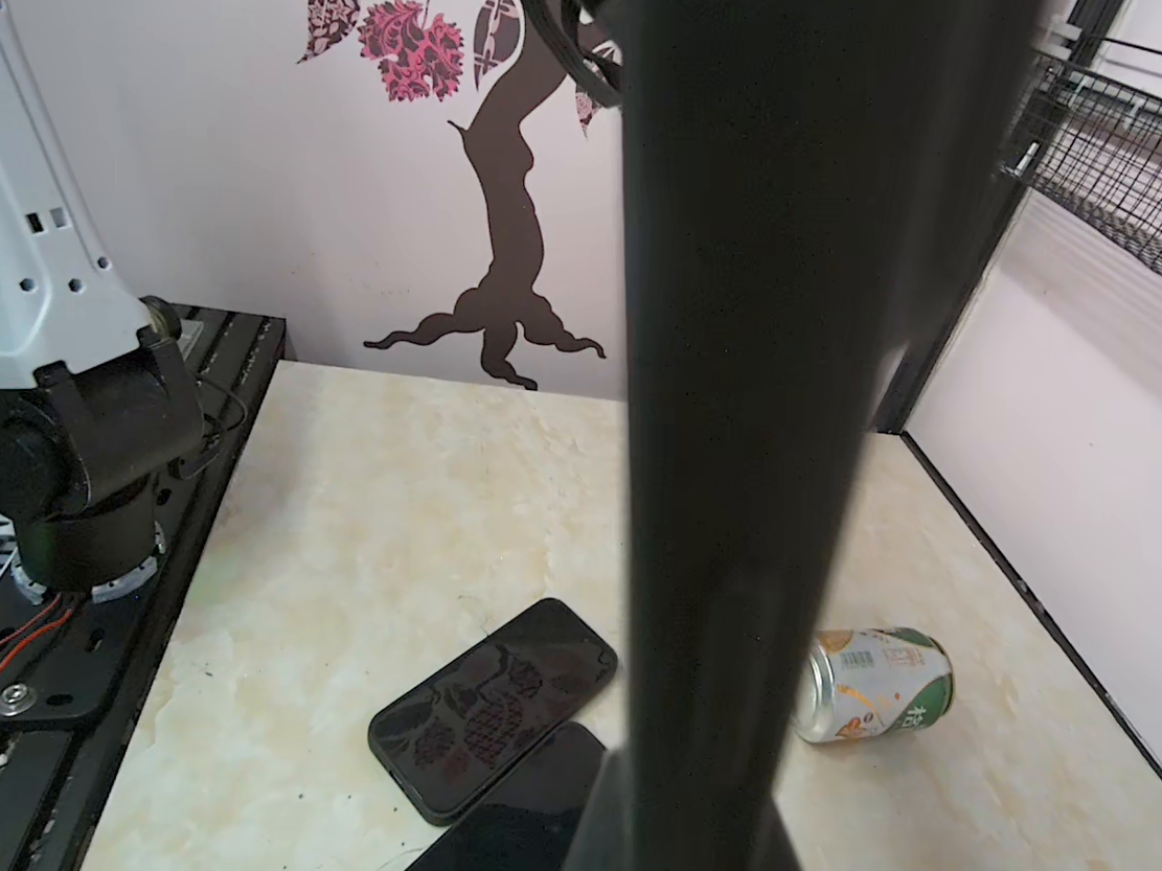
How far is the phone seen at (482, 710) from me, looking through this camera, in centimetres? 42.4
Tell me if the phone seen at (482, 710) would slide into a 16 centimetres opening without touching the sides. Write 1 for yes and 0 for no. 1
longest dimension the phone seen at (482, 710)
(Unit: centimetres) 14.6
How far is the can from me, looking through this camera, in centimetres? 47.0
